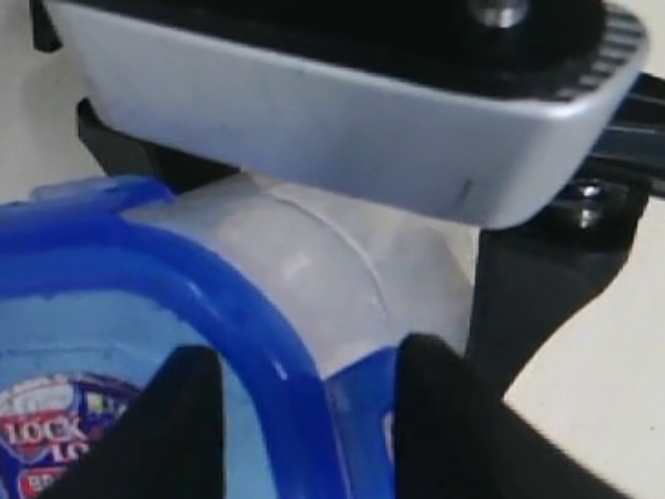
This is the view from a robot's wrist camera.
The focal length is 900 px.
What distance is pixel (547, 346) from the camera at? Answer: Somewhere near 35.0 cm.
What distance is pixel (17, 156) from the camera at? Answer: Somewhere near 25.4 cm.
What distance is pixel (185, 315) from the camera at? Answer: Somewhere near 11.9 cm.
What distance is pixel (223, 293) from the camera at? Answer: Somewhere near 11.8 cm.
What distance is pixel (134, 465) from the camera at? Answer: Somewhere near 8.4 cm.
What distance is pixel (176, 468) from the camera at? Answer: Somewhere near 8.6 cm.
